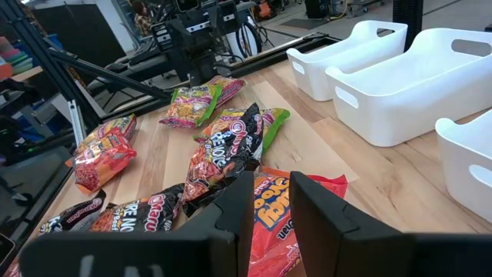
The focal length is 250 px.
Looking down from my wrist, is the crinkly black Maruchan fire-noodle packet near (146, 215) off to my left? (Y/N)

Y

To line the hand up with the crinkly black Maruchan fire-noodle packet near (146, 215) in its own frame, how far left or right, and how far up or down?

To line the gripper up with the crinkly black Maruchan fire-noodle packet near (146, 215) in its own frame, it should move 14.1 centimetres left and 14.5 centimetres down.

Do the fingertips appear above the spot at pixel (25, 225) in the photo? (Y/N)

Y.

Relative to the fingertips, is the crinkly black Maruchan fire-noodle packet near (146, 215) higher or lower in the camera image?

In the camera image, the crinkly black Maruchan fire-noodle packet near (146, 215) appears lower than the fingertips.

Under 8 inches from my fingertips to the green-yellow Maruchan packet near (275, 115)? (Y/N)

N

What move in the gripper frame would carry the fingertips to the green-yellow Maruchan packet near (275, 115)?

Using the gripper's own axes, the move from the fingertips to the green-yellow Maruchan packet near (275, 115) is 3.5 centimetres right, 5.3 centimetres down and 31.6 centimetres forward.

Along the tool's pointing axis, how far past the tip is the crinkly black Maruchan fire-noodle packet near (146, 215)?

The along-axis distance from the fingertips to the crinkly black Maruchan fire-noodle packet near (146, 215) works out to 16.8 centimetres.

